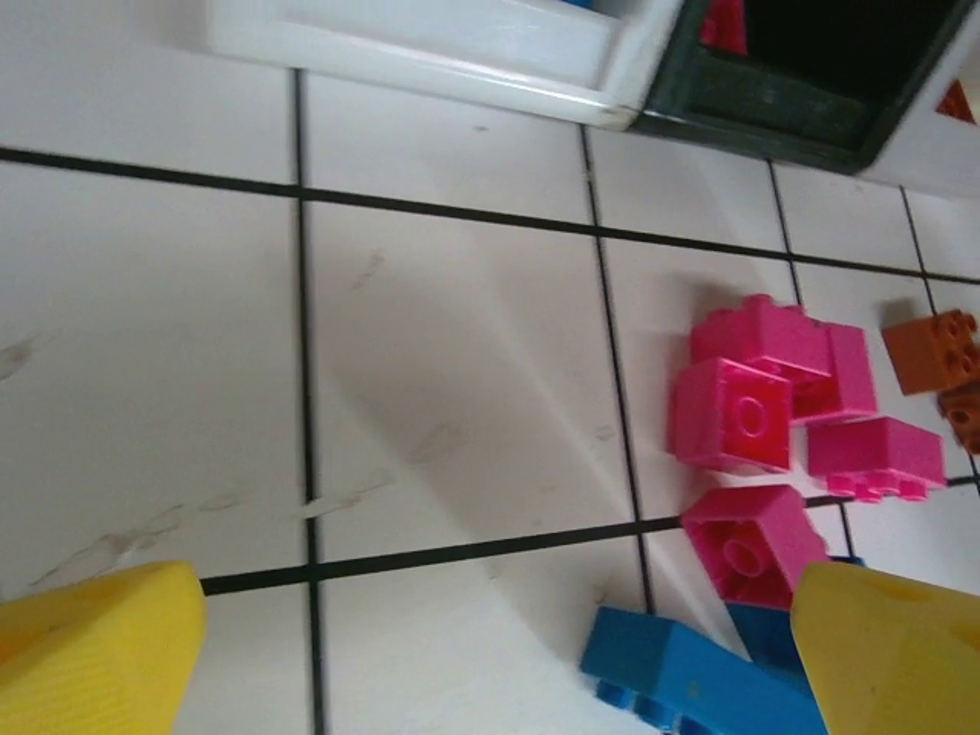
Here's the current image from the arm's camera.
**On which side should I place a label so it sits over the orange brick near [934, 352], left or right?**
Right

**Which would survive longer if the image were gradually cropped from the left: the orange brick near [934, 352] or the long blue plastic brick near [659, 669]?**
The orange brick

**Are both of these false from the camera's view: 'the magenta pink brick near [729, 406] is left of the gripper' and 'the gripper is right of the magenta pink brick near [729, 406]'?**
Yes

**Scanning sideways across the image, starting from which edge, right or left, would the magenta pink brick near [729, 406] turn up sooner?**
Right

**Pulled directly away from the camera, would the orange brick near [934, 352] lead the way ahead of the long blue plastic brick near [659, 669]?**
Yes

